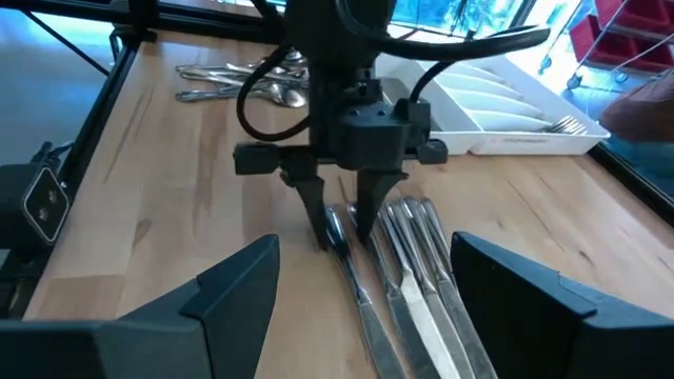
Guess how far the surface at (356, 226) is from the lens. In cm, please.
33
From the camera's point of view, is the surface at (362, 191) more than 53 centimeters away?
no
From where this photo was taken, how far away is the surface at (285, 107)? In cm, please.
47
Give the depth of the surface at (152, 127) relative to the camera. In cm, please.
38
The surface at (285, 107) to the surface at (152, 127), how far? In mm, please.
169
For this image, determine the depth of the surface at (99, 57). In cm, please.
49
